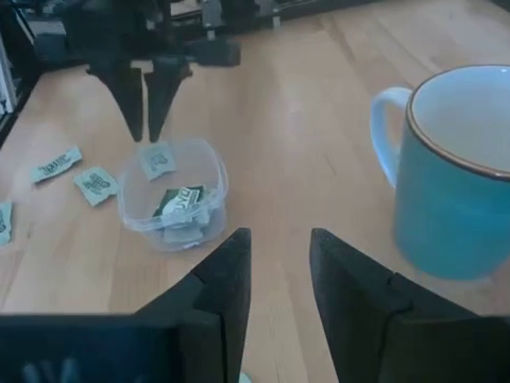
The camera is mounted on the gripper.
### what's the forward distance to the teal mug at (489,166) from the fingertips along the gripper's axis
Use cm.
5.5 centimeters

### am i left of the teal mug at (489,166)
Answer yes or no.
yes

